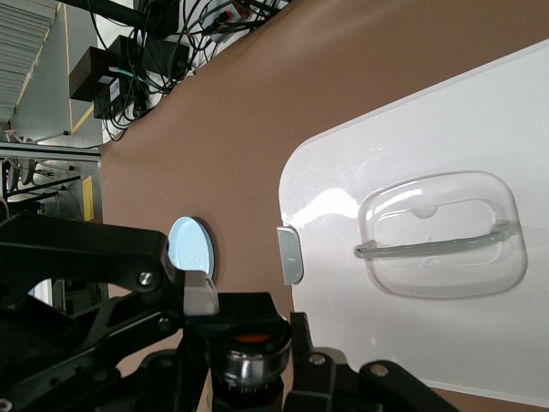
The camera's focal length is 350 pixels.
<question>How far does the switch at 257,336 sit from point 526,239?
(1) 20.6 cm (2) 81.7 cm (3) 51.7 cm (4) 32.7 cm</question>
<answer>1</answer>
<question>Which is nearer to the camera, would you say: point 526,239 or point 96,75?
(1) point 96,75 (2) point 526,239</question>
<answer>2</answer>
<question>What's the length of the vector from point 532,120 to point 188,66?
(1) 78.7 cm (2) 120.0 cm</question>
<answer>1</answer>
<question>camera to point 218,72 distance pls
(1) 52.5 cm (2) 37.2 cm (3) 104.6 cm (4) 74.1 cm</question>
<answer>4</answer>
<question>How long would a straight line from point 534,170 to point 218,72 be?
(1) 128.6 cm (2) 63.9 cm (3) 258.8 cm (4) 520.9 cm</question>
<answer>2</answer>
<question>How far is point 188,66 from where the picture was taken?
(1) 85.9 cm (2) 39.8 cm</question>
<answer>1</answer>
